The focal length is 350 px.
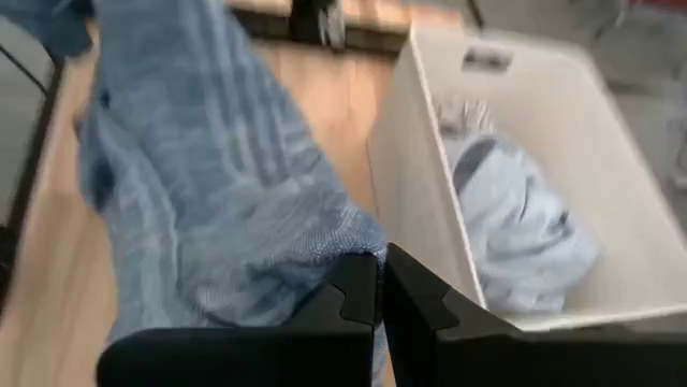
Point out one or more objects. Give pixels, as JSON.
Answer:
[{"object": "shirt", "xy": [342, 246]}]

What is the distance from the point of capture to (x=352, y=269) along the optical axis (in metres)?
0.082

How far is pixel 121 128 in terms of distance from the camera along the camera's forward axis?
0.625 feet

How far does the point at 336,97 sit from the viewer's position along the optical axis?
63.8 cm

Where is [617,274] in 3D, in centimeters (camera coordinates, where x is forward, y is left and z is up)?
(45.2, -35.9, -10.4)

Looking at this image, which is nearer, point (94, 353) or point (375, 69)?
point (94, 353)

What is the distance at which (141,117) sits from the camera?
0.187 meters

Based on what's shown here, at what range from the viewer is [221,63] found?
18.8cm

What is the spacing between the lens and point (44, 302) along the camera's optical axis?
38.8cm

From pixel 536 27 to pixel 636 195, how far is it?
2.465 meters

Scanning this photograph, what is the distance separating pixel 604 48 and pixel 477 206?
2915mm

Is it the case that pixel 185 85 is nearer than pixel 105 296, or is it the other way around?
pixel 185 85

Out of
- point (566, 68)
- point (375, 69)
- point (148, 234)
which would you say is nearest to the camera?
point (148, 234)

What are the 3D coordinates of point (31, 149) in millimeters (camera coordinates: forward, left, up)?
(452, 412, 60)

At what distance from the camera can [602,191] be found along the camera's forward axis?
0.473 meters

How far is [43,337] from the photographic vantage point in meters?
0.374

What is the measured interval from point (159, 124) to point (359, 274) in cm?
15.7

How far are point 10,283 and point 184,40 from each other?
1.284ft
